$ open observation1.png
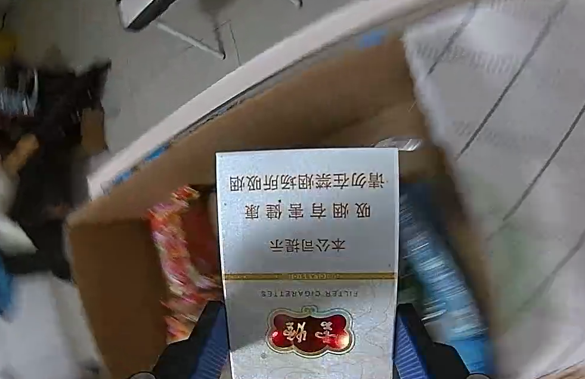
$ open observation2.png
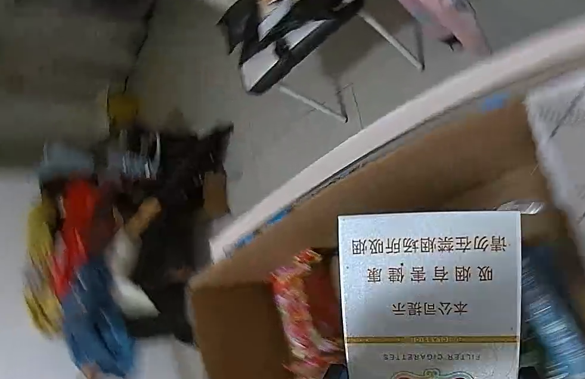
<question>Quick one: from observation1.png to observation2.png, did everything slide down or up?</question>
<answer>Down</answer>
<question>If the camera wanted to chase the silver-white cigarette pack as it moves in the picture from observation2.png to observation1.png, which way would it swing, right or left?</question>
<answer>Left</answer>
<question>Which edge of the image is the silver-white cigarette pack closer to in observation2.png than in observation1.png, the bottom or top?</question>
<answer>Bottom</answer>
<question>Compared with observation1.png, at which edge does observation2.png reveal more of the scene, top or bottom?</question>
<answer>Top</answer>
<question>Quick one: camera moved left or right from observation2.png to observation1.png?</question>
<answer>Right</answer>
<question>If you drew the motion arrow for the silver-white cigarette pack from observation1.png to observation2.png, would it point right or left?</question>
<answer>Right</answer>
